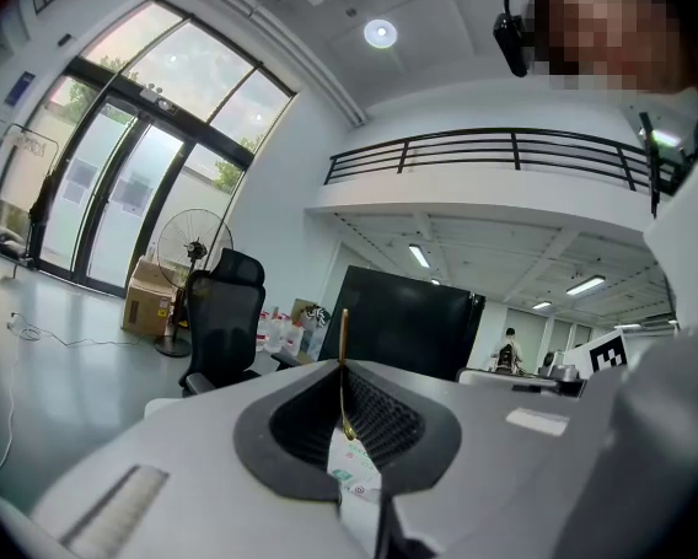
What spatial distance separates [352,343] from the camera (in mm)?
500

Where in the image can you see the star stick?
[342,348]

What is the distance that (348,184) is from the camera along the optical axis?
267.8cm

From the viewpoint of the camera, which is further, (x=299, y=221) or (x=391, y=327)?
(x=299, y=221)

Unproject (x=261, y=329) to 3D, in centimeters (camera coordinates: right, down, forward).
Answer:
(-112.5, 66.3, 220.7)

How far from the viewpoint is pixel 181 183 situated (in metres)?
1.804

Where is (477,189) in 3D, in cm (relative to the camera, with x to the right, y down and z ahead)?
(133.9, -90.7, 158.9)

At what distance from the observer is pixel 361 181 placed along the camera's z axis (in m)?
2.538

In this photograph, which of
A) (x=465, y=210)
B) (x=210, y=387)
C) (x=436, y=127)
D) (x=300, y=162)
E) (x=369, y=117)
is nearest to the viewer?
(x=210, y=387)

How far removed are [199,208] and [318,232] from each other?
2111mm

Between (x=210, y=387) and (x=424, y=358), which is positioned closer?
(x=424, y=358)

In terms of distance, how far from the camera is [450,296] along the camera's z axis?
1.319ft

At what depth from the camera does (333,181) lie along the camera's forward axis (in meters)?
3.193

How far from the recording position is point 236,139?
215.2 centimetres

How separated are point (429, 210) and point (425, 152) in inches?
39.85

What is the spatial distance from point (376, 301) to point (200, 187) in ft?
9.942

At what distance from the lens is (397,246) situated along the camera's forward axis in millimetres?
4078

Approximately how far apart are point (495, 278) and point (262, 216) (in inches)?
196.75
